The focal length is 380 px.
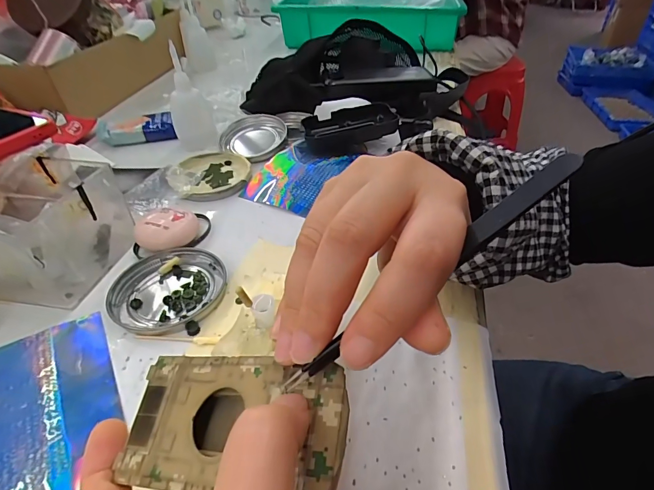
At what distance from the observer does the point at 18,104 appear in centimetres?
49.0

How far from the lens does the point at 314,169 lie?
40.5 centimetres

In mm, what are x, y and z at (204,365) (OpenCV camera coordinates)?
(-52, 52, 171)

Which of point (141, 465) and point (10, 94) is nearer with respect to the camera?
point (141, 465)

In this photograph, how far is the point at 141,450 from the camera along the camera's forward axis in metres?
0.16

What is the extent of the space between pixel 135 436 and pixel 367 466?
112mm

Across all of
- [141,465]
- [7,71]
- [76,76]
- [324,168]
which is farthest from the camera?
[76,76]

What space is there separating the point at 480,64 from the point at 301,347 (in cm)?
177.6

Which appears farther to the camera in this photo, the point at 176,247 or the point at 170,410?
the point at 176,247

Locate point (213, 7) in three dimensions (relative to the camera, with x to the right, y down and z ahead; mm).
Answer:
(-263, -562, 931)

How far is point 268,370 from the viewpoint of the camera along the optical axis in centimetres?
15.4

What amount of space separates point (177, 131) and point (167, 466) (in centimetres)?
39.7

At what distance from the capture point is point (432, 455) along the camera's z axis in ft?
0.66

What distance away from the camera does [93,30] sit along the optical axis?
21.47 inches

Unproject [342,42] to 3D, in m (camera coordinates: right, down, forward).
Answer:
(0.027, -0.324, 0.607)

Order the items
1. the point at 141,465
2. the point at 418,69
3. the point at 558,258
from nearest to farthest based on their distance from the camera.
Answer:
the point at 141,465
the point at 558,258
the point at 418,69

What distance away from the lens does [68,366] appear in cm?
25.3

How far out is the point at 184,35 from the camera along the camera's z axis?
0.69m

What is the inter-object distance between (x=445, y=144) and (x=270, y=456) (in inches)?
7.42

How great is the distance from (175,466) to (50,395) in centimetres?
13.5

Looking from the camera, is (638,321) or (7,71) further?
(638,321)

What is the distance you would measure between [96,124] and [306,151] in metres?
0.27

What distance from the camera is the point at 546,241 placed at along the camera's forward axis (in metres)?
0.29
